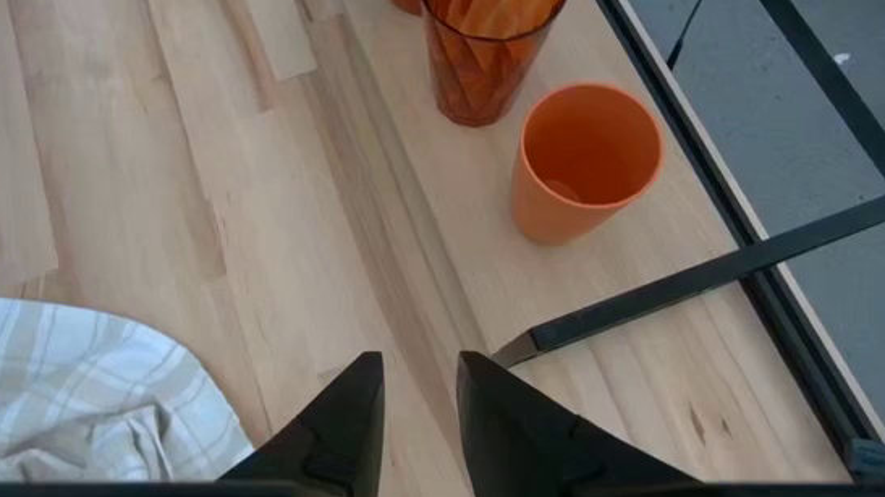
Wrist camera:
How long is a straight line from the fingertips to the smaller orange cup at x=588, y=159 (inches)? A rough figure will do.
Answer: 12in
